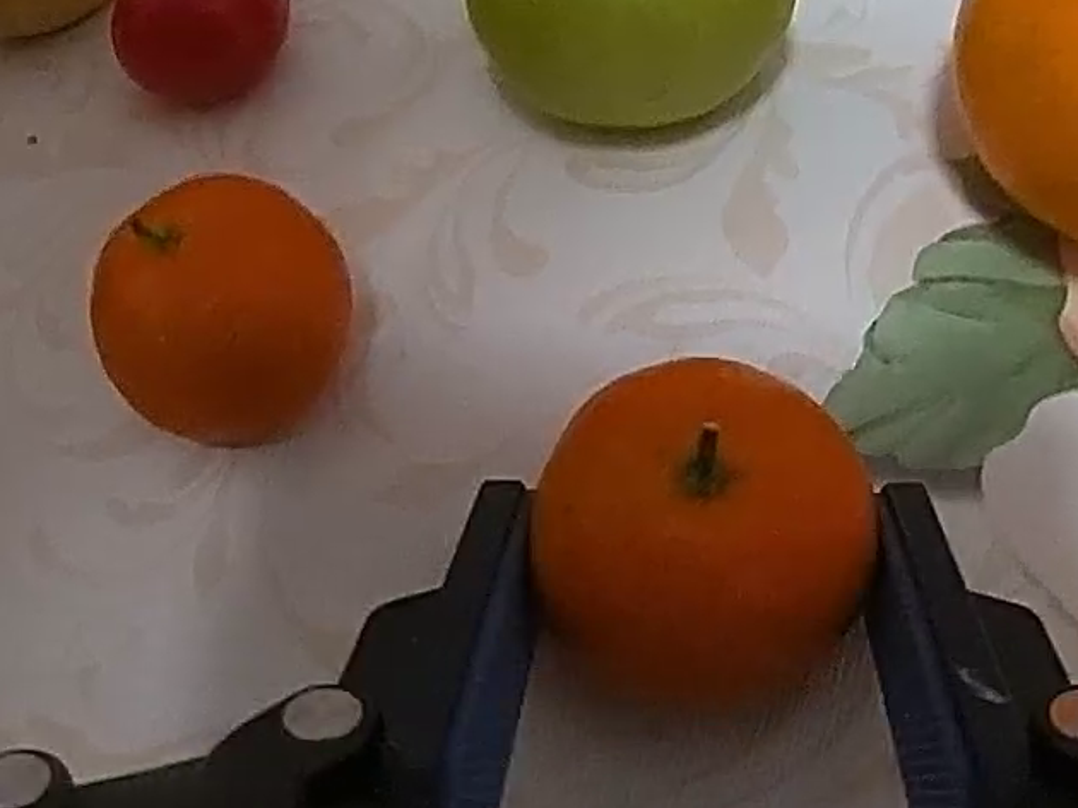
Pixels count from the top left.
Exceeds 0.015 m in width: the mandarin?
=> yes
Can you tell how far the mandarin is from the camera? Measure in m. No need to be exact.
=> 0.10
